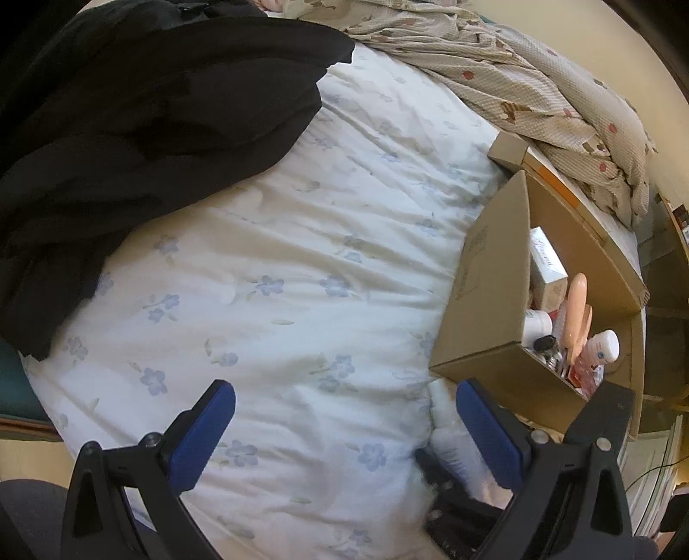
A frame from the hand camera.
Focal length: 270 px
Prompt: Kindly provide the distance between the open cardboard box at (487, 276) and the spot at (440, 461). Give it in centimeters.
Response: Approx. 14.3 cm.

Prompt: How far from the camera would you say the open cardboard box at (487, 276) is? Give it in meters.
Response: Approx. 0.181 m.

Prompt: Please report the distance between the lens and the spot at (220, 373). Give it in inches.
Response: Approx. 6.8 in.

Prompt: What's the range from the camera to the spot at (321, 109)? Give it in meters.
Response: Approx. 0.279 m.

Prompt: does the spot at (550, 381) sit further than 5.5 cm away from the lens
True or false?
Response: True.

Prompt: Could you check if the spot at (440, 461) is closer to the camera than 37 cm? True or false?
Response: True.

